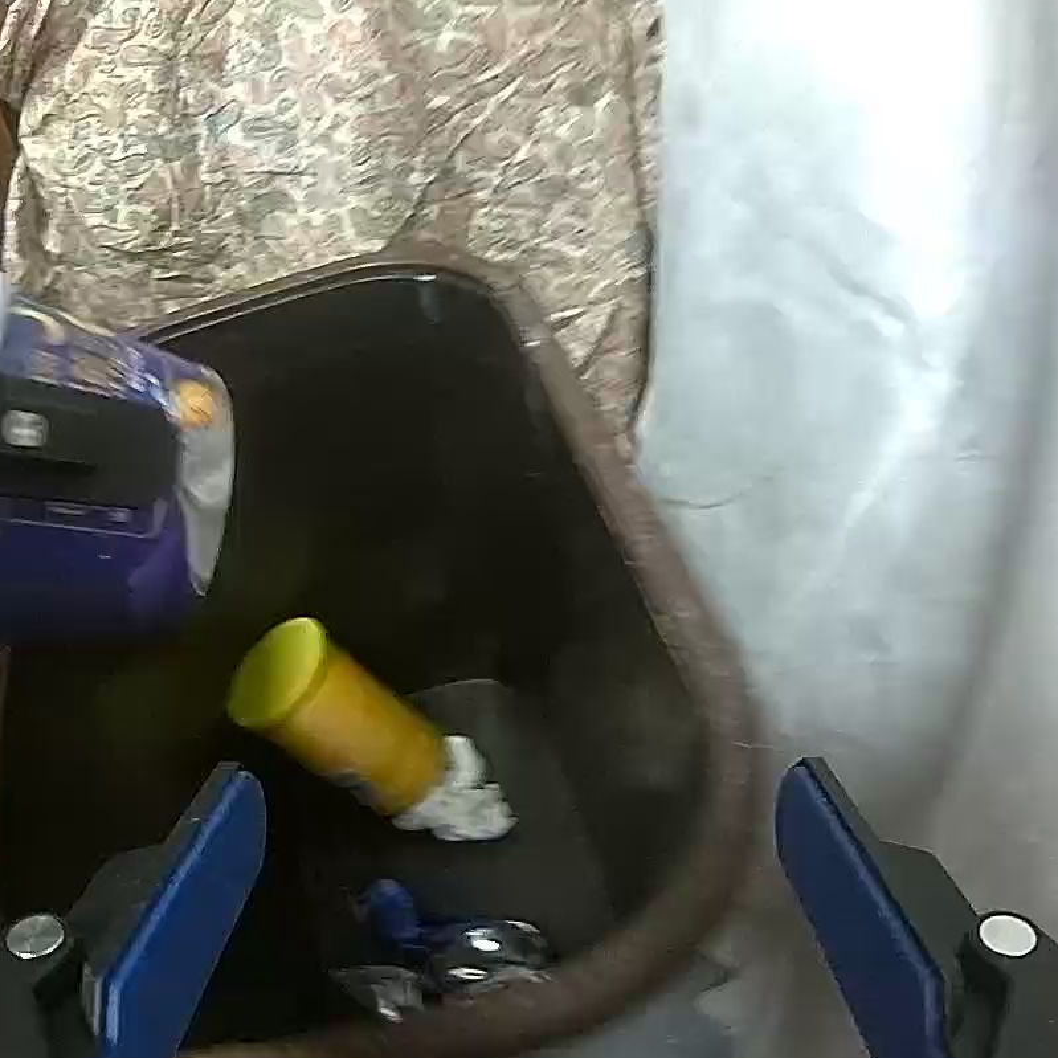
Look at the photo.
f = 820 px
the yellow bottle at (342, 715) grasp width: 60 mm
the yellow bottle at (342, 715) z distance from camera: 416 mm
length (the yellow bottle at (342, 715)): 127 mm
